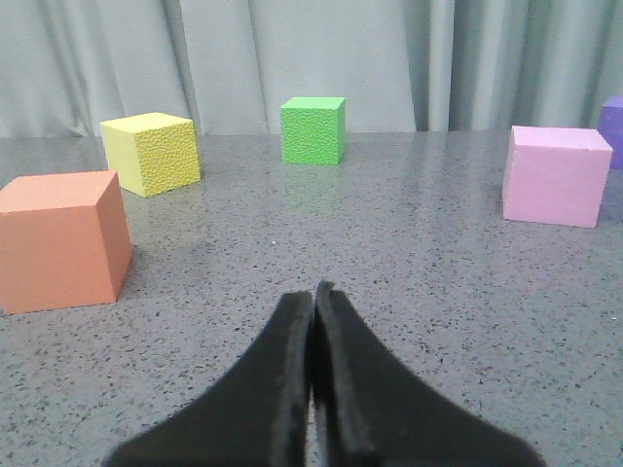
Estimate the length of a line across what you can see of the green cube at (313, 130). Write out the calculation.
Real size ≈ 7.2 cm
Edges: (313, 97), (313, 163)
Apparent size = 163 − 97 = 66 px
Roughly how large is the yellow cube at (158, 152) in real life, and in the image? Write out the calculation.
Real size ≈ 8.4 cm
Edges: (108, 162), (196, 146)
Apparent size = √((196 − 108)² + (162 − 146)²) = 89 px
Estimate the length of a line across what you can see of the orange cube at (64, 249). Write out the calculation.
Real size ≈ 8.1 cm
Edges: (59, 174), (68, 306)
Apparent size = √((68 − 59)² + (306 − 174)²) = 132 px
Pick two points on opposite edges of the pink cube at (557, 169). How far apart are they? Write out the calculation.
Real size ≈ 7.7 cm
Edges: (551, 222), (562, 128)
Apparent size = √((562 − 551)² + (222 − 128)²) = 95 px
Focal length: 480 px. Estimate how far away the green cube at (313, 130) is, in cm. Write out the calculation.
Distance from the camera = focal length × real size / apparent size = 480 × 7.2 / 66 = 52.4 cm
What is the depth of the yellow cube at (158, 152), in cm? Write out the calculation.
Distance from the camera = focal length × real size / apparent size = 480 × 8.4 / 89 = 45.3 cm
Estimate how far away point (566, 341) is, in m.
0.240
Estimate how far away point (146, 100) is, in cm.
62.1
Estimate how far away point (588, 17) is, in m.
0.581
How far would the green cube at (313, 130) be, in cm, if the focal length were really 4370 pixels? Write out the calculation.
Distance from the camera = focal length × real size / apparent size = 4370 × 7.2 / 66 = 476.7 cm
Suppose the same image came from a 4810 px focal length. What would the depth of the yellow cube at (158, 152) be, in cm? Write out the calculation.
Distance from the camera = focal length × real size / apparent size = 4810 × 8.4 / 89 = 454.0 cm
